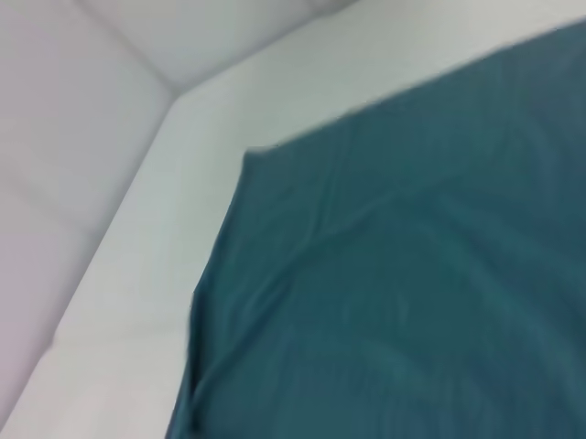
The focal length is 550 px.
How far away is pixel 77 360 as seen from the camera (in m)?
0.775

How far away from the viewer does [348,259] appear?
0.535m

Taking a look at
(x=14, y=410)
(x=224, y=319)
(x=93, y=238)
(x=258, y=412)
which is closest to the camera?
(x=258, y=412)

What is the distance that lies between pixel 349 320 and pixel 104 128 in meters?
0.736

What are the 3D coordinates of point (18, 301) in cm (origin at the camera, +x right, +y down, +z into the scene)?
(-43.4, 12.4, 86.9)

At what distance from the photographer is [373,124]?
0.648 metres

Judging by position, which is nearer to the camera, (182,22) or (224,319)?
(224,319)

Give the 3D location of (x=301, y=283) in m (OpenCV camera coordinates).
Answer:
(0.003, 0.062, 0.558)

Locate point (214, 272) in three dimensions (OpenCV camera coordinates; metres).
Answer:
(-0.102, 0.061, 0.676)

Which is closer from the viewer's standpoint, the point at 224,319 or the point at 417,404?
the point at 417,404

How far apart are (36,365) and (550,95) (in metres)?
0.803

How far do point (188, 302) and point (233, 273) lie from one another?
0.080m

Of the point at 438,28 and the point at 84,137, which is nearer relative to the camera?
the point at 438,28

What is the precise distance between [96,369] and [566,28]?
2.194 ft

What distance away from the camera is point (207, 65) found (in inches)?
43.21

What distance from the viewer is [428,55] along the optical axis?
665 mm

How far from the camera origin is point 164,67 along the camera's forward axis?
1128 millimetres

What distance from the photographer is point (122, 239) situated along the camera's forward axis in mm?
926

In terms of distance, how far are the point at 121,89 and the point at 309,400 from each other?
0.821 m

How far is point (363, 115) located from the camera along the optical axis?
26.54 inches

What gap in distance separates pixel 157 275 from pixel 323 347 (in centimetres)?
35.9

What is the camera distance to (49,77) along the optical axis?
97.4 cm

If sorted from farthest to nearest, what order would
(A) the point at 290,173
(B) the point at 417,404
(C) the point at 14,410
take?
(C) the point at 14,410
(A) the point at 290,173
(B) the point at 417,404
